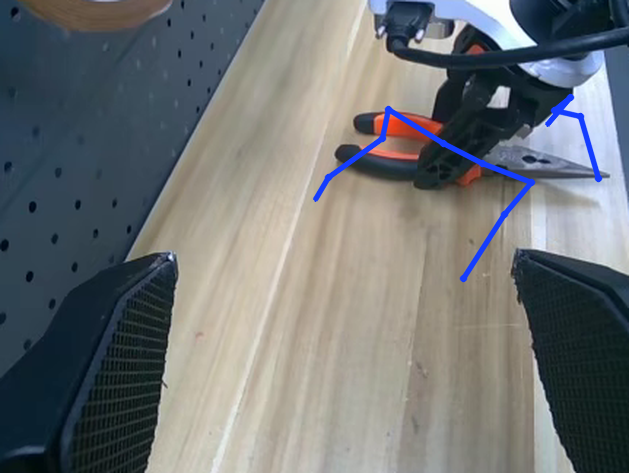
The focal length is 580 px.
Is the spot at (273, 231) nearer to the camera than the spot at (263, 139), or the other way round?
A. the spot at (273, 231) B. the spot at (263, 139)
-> A
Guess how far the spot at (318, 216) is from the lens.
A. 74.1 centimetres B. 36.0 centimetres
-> B
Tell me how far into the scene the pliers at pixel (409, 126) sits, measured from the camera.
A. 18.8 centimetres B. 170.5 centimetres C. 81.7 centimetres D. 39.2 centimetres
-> D
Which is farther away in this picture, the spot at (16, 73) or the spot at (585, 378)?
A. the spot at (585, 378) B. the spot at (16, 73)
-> B
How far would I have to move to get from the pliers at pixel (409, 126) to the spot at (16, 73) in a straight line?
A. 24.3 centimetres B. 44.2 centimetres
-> A
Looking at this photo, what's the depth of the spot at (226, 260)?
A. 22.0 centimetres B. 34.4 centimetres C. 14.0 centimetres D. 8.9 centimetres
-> B
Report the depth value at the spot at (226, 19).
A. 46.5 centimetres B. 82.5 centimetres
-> A
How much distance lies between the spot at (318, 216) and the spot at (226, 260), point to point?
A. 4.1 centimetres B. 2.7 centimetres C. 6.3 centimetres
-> C
